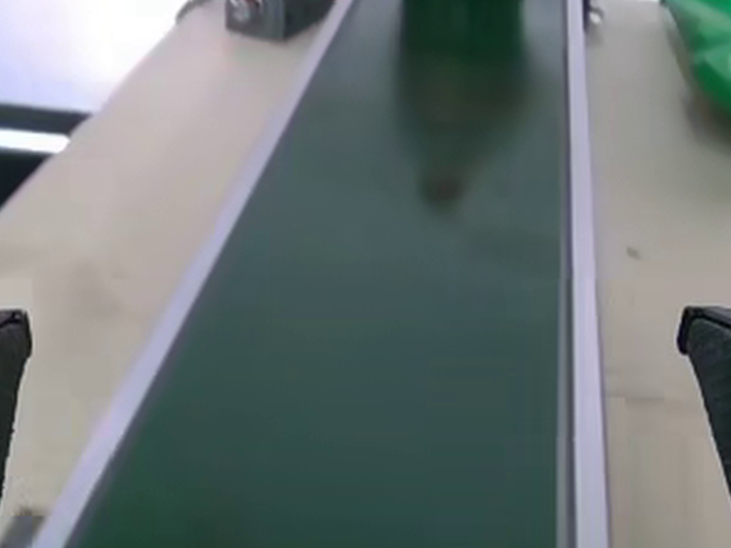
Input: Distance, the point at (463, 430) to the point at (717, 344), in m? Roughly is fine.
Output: I'd say 0.09 meters.
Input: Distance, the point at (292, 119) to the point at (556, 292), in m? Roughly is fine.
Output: I'd say 0.11 meters.
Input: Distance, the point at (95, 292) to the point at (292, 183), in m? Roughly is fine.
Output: I'd say 0.11 meters.
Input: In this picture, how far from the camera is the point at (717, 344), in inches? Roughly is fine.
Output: Close to 4 inches.
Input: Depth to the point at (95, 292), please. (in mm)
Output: About 335 millimeters from the camera.
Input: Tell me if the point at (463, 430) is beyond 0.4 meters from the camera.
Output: No.
